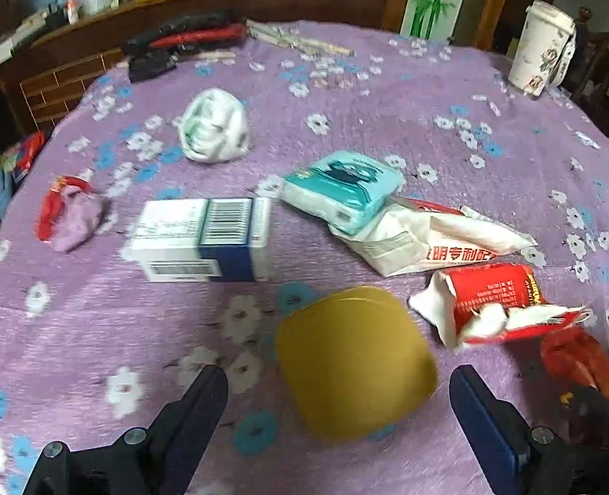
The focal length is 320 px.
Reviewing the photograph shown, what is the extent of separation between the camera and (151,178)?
9.39 inches

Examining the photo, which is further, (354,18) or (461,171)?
(354,18)

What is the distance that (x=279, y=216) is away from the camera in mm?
215

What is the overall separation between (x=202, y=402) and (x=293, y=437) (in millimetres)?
67

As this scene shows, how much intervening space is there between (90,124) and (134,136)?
9.0 cm

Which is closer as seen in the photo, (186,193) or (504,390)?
(504,390)

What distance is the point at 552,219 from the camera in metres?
0.24

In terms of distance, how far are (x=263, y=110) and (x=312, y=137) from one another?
0.07 meters

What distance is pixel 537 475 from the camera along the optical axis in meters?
0.04

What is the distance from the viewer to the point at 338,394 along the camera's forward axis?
121 mm

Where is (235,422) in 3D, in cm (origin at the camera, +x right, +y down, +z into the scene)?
(-3.5, 8.3, 13.7)

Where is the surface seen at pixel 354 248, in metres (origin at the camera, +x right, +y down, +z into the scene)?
(0.028, 0.000, 0.184)

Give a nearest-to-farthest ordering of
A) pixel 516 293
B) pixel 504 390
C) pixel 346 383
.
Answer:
pixel 346 383, pixel 504 390, pixel 516 293

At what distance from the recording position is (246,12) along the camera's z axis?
0.58 metres

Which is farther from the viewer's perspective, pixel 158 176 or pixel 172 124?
pixel 172 124

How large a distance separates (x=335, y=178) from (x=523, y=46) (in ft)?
1.66

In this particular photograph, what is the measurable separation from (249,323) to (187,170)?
0.468 ft

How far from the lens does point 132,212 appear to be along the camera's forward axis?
0.22 meters

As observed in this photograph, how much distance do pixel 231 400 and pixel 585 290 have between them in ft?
0.90

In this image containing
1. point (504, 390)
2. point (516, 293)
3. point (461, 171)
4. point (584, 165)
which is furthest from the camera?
point (584, 165)

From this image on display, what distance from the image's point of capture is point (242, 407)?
5.59 inches

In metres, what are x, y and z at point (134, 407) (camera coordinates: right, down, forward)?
(-0.092, 0.080, 0.137)

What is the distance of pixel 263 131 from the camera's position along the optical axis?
0.901ft
